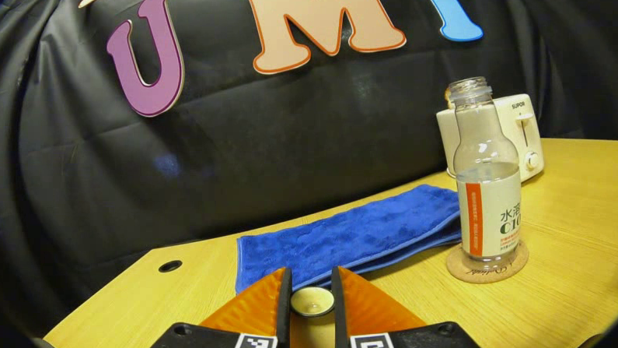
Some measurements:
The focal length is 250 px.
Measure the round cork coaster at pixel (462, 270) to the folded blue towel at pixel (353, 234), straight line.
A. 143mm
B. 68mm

A

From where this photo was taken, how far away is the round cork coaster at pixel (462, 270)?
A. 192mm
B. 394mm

A

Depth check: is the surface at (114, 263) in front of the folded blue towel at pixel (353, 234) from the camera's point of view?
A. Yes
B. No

B

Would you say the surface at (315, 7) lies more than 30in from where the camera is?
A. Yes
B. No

B

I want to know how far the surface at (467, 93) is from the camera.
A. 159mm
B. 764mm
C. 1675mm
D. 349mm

A

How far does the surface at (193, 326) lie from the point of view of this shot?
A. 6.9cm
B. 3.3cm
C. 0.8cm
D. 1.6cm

A

